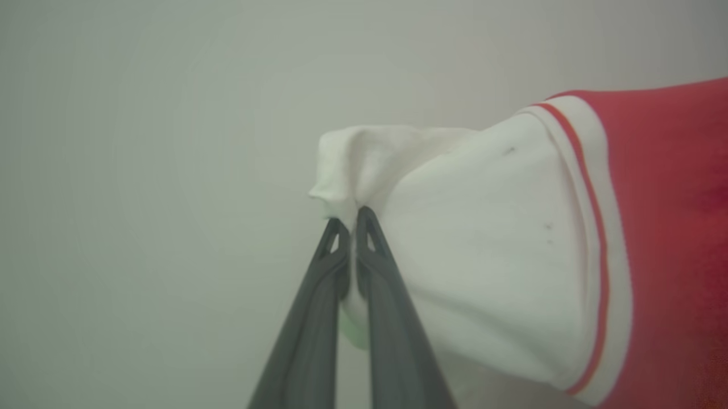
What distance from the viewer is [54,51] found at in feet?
0.805

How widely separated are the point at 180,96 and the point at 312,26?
14.7cm

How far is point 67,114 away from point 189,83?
0.118 m

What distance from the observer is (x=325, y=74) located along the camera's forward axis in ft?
0.934

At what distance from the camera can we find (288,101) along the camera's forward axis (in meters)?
0.285

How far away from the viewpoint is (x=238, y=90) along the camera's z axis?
27.6cm

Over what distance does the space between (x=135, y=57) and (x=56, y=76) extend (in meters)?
0.076

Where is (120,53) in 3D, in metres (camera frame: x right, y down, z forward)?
(-0.229, -0.136, 0.255)

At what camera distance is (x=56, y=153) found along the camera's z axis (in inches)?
9.88

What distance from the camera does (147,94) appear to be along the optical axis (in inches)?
10.39

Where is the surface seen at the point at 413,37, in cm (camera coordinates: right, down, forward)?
(5.4, -16.3, 28.3)

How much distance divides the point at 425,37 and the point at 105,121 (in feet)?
1.067

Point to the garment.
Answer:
[489,243]

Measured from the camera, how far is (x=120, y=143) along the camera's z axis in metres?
0.263

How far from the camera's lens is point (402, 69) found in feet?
0.950
